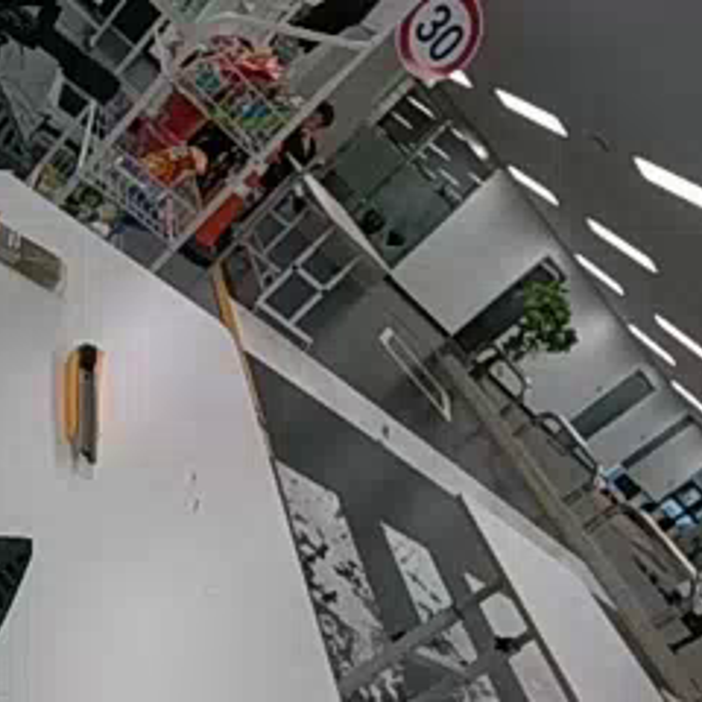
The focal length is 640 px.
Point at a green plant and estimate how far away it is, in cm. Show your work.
Location: (545, 331)
Endpoints: (528, 284), (541, 349)
Apparent span = √((541 − 528)² + (349 − 284)²) = 66 px
Actual span ≈ 76.1 cm
Depth = focal length × actual span / apparent span = 640 × 76.1 / 66 = 737.9 cm
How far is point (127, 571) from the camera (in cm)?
46.3
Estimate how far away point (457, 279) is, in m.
7.15
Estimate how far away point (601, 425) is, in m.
7.43
